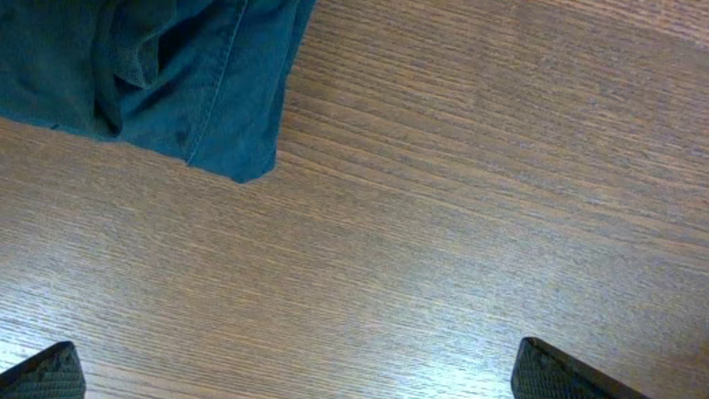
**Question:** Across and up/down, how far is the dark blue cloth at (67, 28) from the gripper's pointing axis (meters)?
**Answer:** left: 0.077m; up: 0.061m

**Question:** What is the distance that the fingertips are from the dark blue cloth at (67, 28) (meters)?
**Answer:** 0.131m

